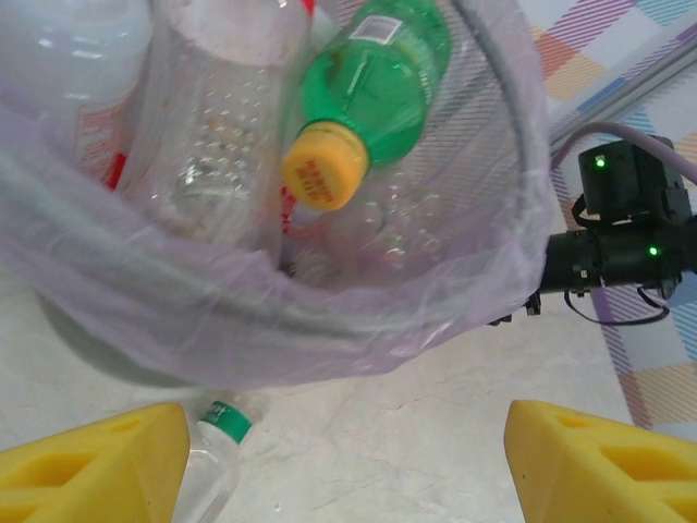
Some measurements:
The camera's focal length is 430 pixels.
[request] is the point at (656,160) closer than 30 inches to the camera
(yes/no)
[reply] Yes
[request] Please tell me the depth of the point at (681,330) as seen from the camera. Round it.
[reply] I'd estimate 27 inches.
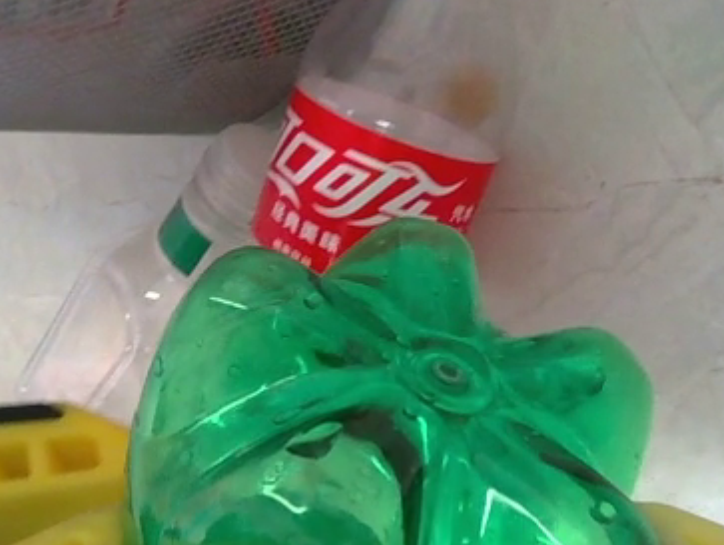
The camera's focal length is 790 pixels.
[request] is the point at (413,270) closer than 3 inches to the camera
(yes/no)
[reply] No
[request] Please tell me the depth of the point at (499,244) as seen from the camera. Round it.
[reply] I'd estimate 10 inches.
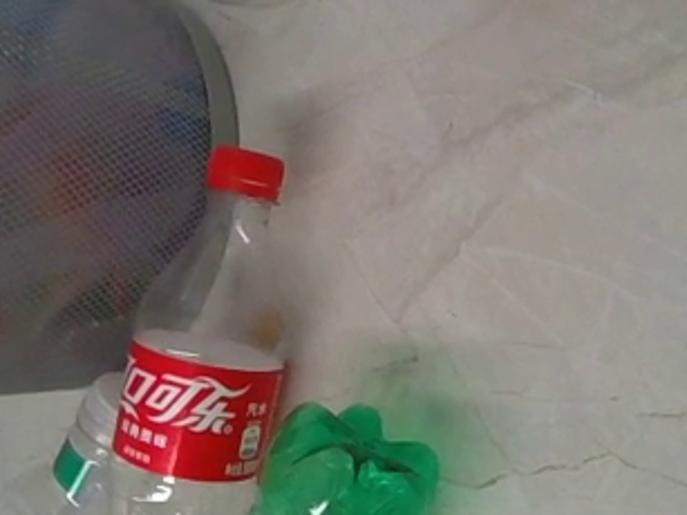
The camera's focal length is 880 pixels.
[request] is the point at (175,258) closer than 30 inches to the camera
(yes/no)
[reply] Yes
[request] Please tell me the depth of the point at (363,392) as seen from the camera. Round it.
[reply] I'd estimate 14 inches.
